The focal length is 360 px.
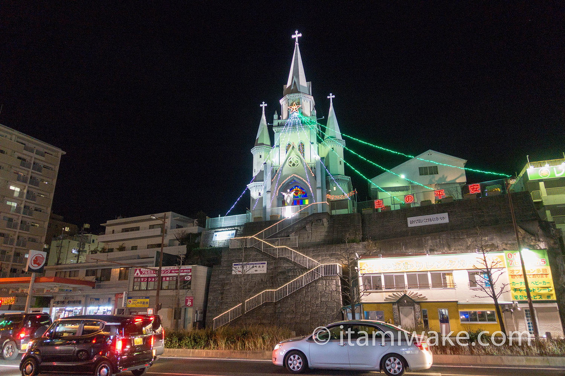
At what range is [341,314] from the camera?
2341 centimetres

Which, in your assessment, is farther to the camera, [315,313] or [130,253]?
[130,253]

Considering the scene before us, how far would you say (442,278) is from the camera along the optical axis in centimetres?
2336

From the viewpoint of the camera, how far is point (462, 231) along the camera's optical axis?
26.6m

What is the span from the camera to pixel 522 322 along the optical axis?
70.5 ft

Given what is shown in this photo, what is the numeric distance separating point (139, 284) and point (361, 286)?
2083 cm

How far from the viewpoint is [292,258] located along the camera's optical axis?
2764 cm

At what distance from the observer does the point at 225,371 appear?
1069 centimetres

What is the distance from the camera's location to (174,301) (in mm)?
30500

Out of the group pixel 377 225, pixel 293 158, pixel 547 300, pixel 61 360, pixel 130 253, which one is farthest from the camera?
pixel 130 253

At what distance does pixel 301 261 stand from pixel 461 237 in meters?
12.0

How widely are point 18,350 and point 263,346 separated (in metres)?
10.1

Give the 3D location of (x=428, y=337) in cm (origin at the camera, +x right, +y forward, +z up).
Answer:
(576, 1407, -591)

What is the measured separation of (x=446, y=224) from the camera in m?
28.4

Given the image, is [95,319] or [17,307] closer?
[95,319]

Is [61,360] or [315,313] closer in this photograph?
[61,360]

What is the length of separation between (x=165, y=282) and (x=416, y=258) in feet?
69.8

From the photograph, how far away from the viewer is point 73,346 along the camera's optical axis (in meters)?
9.97

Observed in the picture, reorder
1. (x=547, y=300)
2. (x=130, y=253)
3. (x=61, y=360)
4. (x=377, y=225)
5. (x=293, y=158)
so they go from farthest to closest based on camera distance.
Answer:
1. (x=130, y=253)
2. (x=293, y=158)
3. (x=377, y=225)
4. (x=547, y=300)
5. (x=61, y=360)

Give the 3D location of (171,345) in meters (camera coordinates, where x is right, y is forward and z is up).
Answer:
(-5.10, 16.36, -7.22)

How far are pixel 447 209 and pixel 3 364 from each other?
2861cm

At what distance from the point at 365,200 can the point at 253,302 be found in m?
27.2

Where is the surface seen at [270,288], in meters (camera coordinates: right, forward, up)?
(-0.93, 27.16, -7.66)
